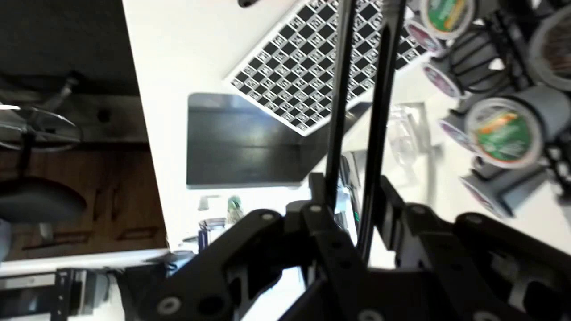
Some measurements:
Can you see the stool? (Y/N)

Y

